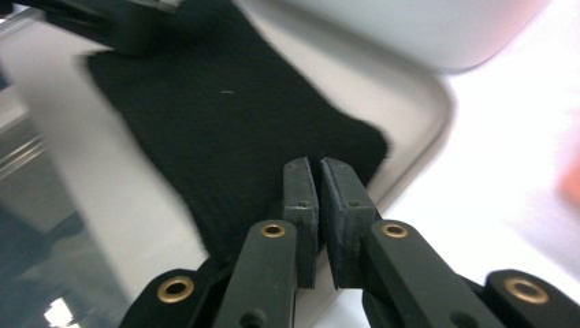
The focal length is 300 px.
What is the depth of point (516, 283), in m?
0.053
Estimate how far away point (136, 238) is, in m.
0.134
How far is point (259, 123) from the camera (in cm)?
12.3
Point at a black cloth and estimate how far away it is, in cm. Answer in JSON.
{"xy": [226, 115], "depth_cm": 12.7}
